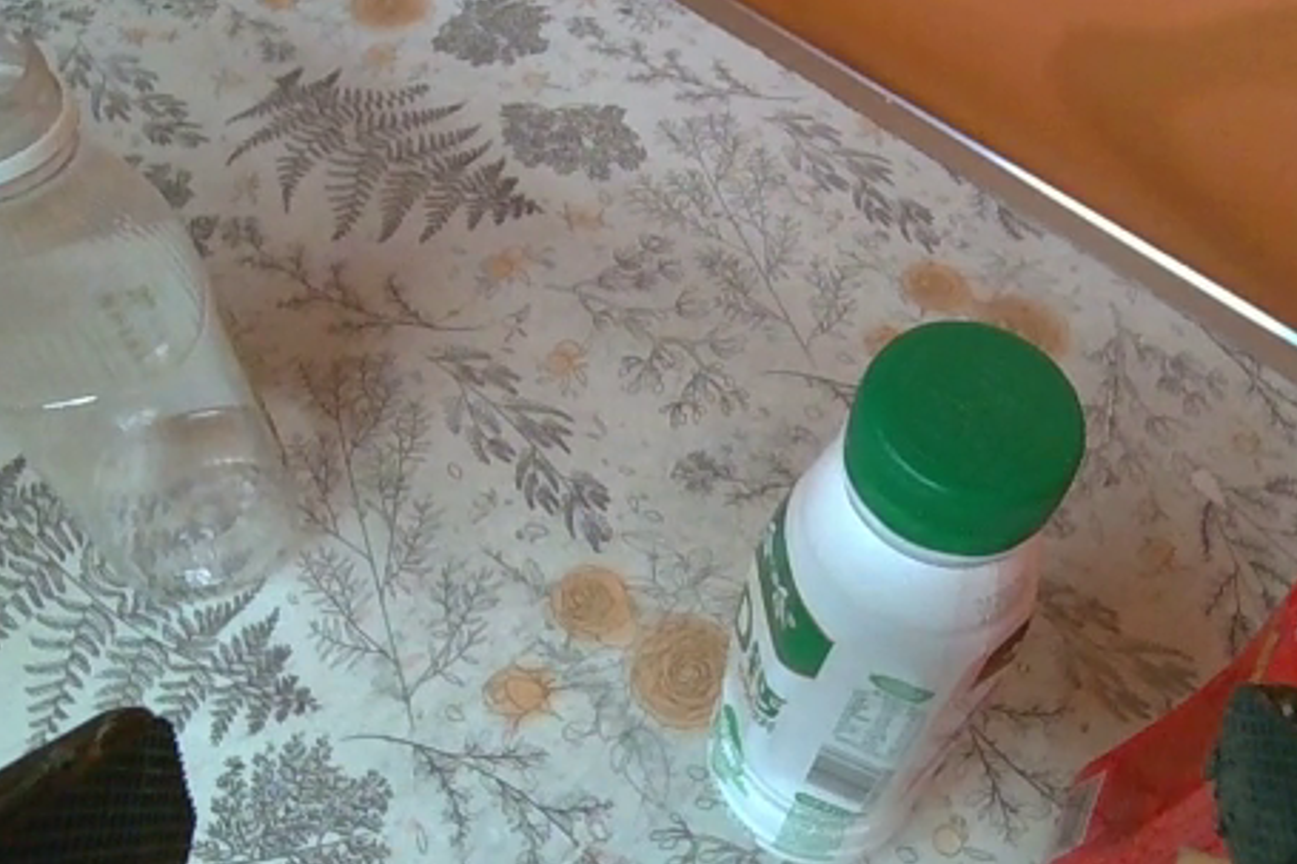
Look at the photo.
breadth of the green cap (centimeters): 3.8
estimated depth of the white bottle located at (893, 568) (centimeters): 20.3
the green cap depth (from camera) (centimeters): 18.8
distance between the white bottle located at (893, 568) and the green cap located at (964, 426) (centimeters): 3.2
